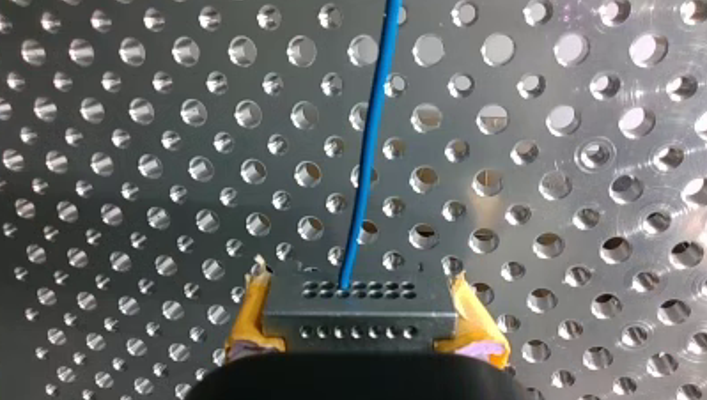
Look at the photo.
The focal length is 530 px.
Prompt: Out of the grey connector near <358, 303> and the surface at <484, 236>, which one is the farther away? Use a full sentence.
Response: Between the grey connector near <358, 303> and the surface at <484, 236>, the more distant from the lens is the surface at <484, 236>.

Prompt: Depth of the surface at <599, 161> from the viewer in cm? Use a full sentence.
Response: In camera coordinates, the surface at <599, 161> has a depth of 16.2 cm.

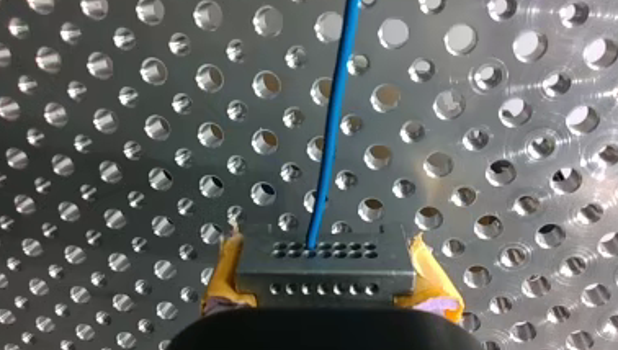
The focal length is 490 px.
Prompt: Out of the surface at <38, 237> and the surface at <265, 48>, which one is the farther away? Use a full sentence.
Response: Between the surface at <38, 237> and the surface at <265, 48>, the more distant from the lens is the surface at <38, 237>.

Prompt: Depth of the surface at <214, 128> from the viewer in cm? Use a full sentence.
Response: In camera coordinates, the surface at <214, 128> has a depth of 18.0 cm.

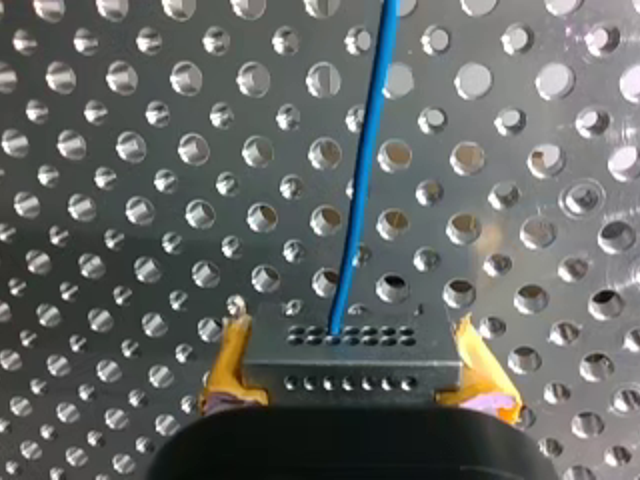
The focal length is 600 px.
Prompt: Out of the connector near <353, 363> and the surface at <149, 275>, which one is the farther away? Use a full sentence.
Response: Between the connector near <353, 363> and the surface at <149, 275>, the more distant from the lens is the surface at <149, 275>.

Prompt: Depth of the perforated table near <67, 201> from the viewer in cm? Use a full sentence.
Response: In camera coordinates, the perforated table near <67, 201> has a depth of 19.8 cm.

